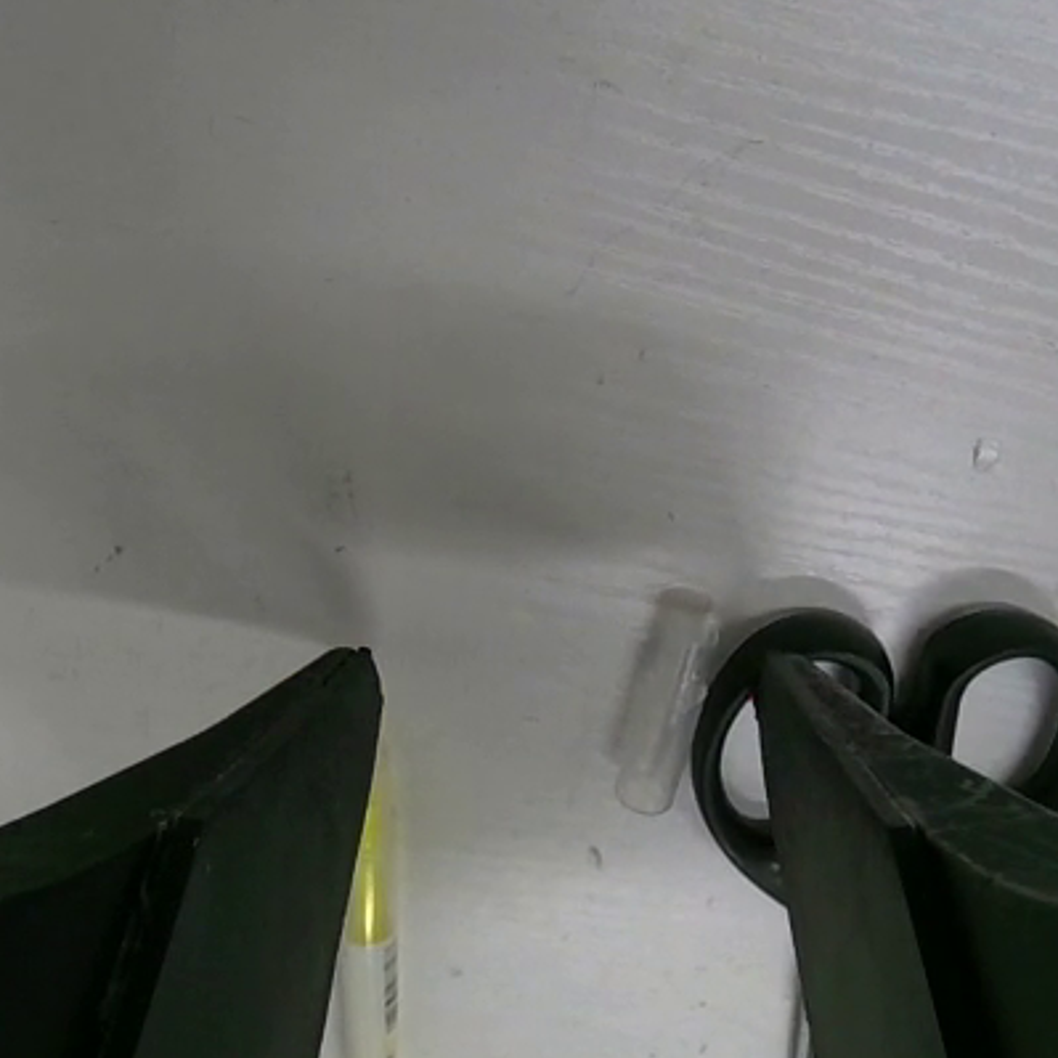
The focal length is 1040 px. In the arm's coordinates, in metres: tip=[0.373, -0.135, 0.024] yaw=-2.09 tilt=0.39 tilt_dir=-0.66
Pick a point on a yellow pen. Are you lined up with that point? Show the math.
Yellow pen: at (372, 921)
Spot straight below the gripper: (564, 641)
Gap right in the picture ≈ -0.035 m
Gap up in the picture ≈ -0.057 m
Picture right, in the arm's axes = (cos(yaw), sin(yaw)) = (cos(-2.09), sin(-2.09)) = (-0.496, -0.868)
Picture up, in the arm's axes = (-sin(yaw), cos(yaw)) = (0.868, -0.496)
Move = gap right × picture right + gap up × picture up = -0.035 × (-0.496, -0.868) + (-0.057) × (0.868, -0.496) = (-0.032, 0.059) m
New position = tip + move = (0.373, -0.135) + (-0.032, 0.059) = (0.341, -0.076) m
Length of the move = √((-0.032)² + 0.059²) = 0.067 m
Lined up (within 0.02 m)? 0.067 ≥ 0.02, so no
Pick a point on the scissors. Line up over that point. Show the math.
Scissors: at (985, 637)
Spot straight below the gripper: (564, 641)
Gap right in the picture ≈ 0.063 m
Gap up in the picture ≈ 0.000 m
Picture right, in the arm's axes = (cos(yaw), sin(yaw)) = (cos(-2.09), sin(-2.09)) = (-0.496, -0.868)
Picture up, in the arm's axes = (-sin(yaw), cos(yaw)) = (0.868, -0.496)
Move = gap right × picture right + gap up × picture up = 0.063 × (-0.496, -0.868) + 0.000 × (0.868, -0.496) = (-0.031, -0.055) m
New position = tip + move = (0.373, -0.135) + (-0.031, -0.055) = (0.342, -0.190) m
Length of the move = √((-0.031)² + (-0.055)²) = 0.063 m
Lined up already (within 0.02 m)? 0.063 ≥ 0.02, so no
